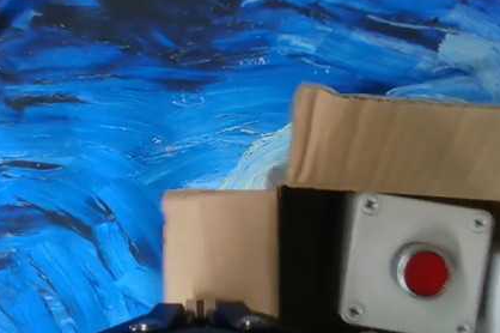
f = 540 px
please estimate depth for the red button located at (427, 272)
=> approx. 0.285 m
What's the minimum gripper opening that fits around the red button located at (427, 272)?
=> approx. 0.023 m
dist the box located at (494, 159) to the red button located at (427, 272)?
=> approx. 0.083 m
